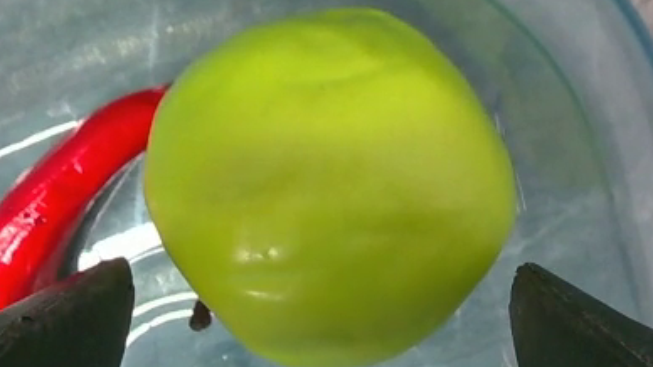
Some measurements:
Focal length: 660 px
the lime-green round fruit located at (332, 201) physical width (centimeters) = 7.2
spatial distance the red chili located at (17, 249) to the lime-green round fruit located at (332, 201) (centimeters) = 9.7
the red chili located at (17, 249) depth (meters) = 0.174
